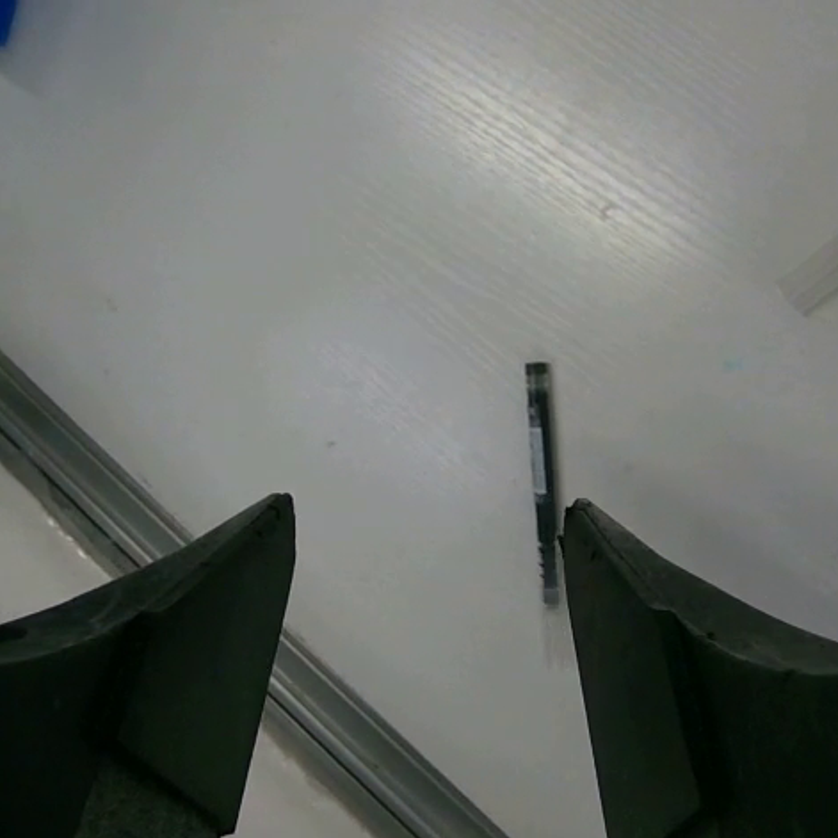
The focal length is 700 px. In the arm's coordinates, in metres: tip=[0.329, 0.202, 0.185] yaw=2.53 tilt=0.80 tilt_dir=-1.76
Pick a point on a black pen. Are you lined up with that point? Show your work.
Black pen: at (538, 381)
Going straight down, the gripper lands at: (596, 411)
Gap right in the picture ≈ -0.026 m
Gap up in the picture ≈ 0.012 m
Picture right, in the arm's axes = (cos(yaw), sin(yaw)) = (cos(2.53), sin(2.53)) = (-0.819, 0.574)
Picture up, in the arm's axes = (-sin(yaw), cos(yaw)) = (-0.574, -0.819)
Move = gap right × picture right + gap up × picture up = -0.026 × (-0.819, 0.574) + 0.012 × (-0.574, -0.819) = (0.014, -0.025) m
Goal = tip + move = (0.329, 0.202) + (0.014, -0.025) = (0.343, 0.177) m
Length of the move = √(0.014² + (-0.025)²) = 0.029 m
Lined up (within 0.02 m)? 0.029 ≥ 0.02, so no
